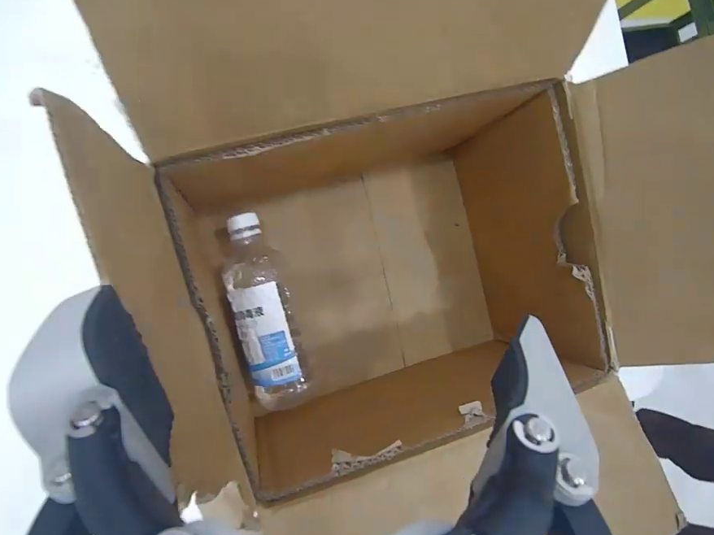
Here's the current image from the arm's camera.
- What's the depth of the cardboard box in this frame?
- 22.1 cm
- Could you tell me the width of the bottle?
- 5.2 cm
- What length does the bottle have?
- 19.1 cm
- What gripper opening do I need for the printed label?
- 4.5 cm
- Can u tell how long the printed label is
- 9.1 cm
